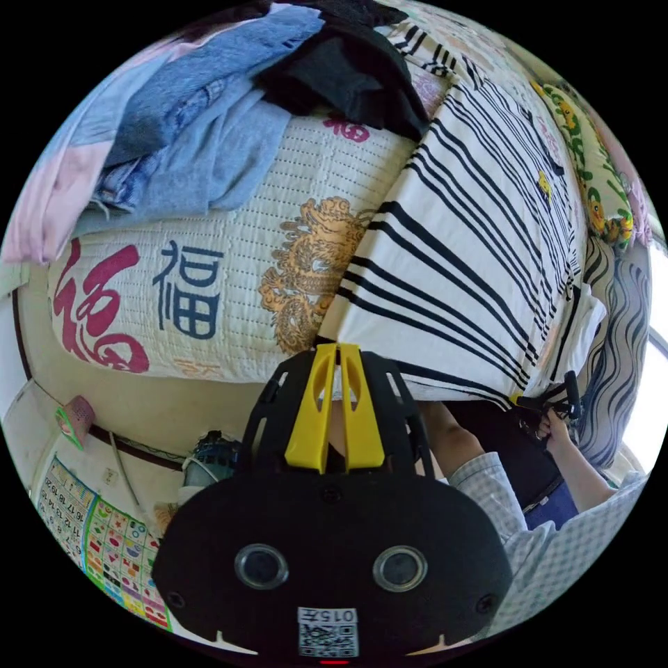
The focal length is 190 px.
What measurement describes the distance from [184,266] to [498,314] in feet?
1.496

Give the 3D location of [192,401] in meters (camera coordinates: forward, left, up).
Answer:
(0.828, 0.763, -0.314)

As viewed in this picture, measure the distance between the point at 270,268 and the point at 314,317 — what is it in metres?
0.066

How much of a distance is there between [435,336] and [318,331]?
6.31 inches

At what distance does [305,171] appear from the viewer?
0.142 m

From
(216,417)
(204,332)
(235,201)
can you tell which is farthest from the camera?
(216,417)

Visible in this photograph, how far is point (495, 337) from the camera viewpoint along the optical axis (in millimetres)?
293

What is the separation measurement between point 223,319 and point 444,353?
0.286m

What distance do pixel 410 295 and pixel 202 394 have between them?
3.441ft

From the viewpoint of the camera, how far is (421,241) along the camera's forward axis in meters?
0.193

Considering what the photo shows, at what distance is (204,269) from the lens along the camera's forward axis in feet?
0.505

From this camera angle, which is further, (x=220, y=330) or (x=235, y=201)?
(x=220, y=330)

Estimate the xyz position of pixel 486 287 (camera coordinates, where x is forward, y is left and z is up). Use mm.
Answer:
(243, -233, 85)

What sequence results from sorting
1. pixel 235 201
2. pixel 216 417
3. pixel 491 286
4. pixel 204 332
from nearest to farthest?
pixel 235 201
pixel 204 332
pixel 491 286
pixel 216 417

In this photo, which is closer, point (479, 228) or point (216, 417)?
point (479, 228)

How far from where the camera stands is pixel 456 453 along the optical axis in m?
0.433

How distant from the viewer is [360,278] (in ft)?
0.612

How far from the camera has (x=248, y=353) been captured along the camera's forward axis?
19.4cm

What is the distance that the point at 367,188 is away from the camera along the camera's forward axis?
0.166 metres

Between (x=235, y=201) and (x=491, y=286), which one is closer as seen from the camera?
(x=235, y=201)

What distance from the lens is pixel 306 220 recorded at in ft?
0.529

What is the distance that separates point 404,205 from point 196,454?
1227 mm

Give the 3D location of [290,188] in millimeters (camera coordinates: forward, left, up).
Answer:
(147, 44, 144)
